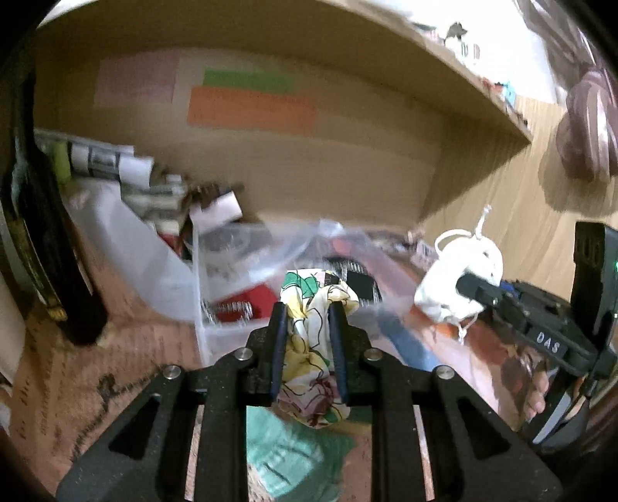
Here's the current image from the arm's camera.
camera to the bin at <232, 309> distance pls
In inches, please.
10.1 inches
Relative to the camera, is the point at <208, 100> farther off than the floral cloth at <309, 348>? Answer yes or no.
yes
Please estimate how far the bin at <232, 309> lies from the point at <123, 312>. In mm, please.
136 millimeters
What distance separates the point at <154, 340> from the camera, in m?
0.206 meters
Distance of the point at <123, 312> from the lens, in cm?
20.4 centimeters
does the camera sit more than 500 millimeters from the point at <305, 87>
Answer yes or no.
no
